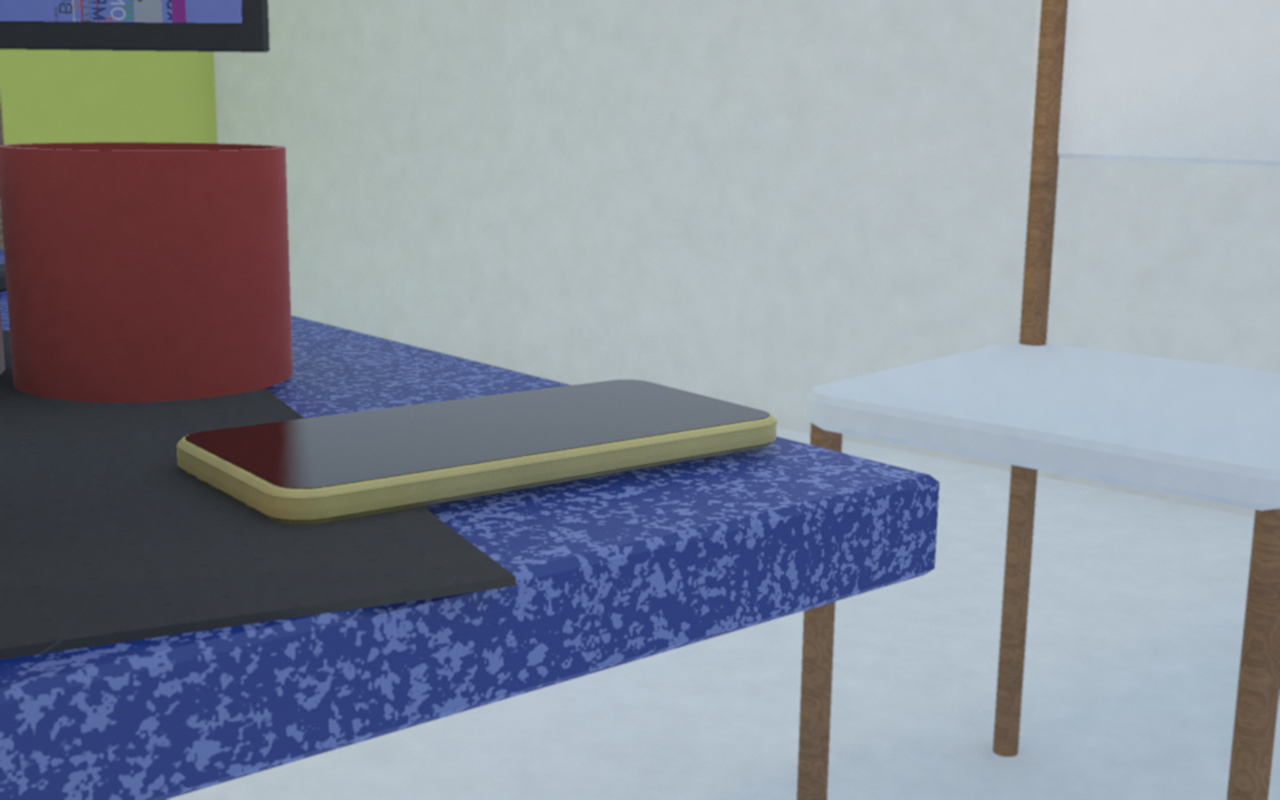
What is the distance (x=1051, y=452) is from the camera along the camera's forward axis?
44.38 inches

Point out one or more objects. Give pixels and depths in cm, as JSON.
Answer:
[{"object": "mug", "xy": [146, 269], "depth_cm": 45.5}]

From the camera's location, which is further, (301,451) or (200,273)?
(200,273)

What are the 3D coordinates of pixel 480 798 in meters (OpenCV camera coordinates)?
(-0.164, 0.409, 1.523)

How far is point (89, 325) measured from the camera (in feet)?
1.500

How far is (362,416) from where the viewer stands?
40.7 cm

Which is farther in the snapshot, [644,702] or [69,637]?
[644,702]

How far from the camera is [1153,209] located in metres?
2.665

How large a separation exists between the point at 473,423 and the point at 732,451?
7.1 cm

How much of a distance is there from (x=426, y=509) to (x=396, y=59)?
378.9cm

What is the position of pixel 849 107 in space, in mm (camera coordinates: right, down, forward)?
(432, -603, 3056)

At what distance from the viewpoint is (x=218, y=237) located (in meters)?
0.465

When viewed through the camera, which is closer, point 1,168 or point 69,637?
point 69,637

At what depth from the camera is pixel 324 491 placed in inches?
13.08

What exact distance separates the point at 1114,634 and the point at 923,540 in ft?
5.748

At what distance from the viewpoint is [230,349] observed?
0.474 m

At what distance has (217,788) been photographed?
1536 millimetres

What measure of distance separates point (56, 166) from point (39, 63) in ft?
13.301
